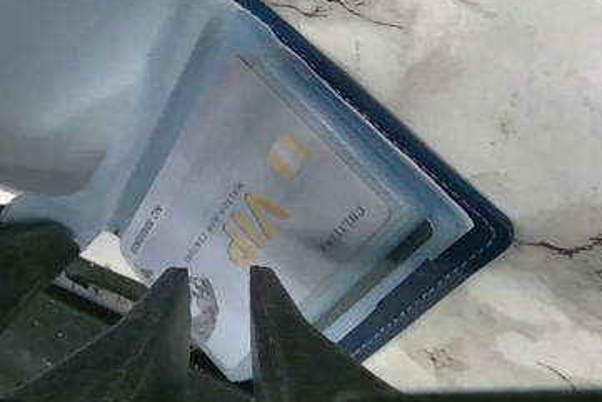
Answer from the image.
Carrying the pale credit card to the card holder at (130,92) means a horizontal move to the left in the frame.
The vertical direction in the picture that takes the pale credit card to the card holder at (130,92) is up.
